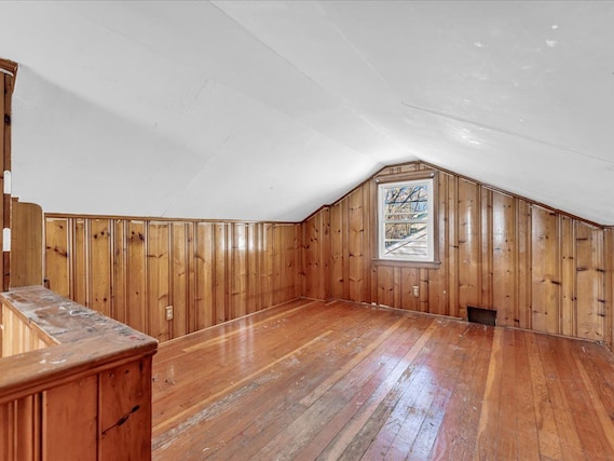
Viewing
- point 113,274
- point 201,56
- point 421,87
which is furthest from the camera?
point 113,274

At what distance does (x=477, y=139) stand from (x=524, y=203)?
90.5 inches

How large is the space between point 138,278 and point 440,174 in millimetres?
3748

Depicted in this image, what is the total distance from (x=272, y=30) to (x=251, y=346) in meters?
2.68

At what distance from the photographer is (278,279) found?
15.1ft

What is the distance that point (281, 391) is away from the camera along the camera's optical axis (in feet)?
7.11

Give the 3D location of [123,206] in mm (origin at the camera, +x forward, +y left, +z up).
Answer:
(2570, 1604, 207)

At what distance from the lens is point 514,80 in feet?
2.97

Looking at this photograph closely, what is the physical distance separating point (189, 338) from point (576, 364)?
359 cm

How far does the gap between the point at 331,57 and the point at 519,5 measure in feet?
2.56

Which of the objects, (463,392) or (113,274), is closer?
(463,392)

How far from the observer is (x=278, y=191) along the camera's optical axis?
3.58 meters

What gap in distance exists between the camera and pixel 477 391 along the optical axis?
7.29 ft

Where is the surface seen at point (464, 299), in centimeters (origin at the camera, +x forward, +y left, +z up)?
(388, -197, -87)

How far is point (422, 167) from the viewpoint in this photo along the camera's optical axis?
411 centimetres

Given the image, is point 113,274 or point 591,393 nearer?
point 591,393

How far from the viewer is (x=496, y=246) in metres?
3.69

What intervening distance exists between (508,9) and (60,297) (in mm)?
1757

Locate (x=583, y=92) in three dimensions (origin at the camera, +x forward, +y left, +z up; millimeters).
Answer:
(826, -727, 365)

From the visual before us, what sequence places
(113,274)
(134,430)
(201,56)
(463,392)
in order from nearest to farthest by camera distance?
(134,430) < (201,56) < (463,392) < (113,274)

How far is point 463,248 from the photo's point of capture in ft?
12.7

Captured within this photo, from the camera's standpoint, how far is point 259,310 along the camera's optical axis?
421 cm

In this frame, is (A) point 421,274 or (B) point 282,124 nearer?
(B) point 282,124
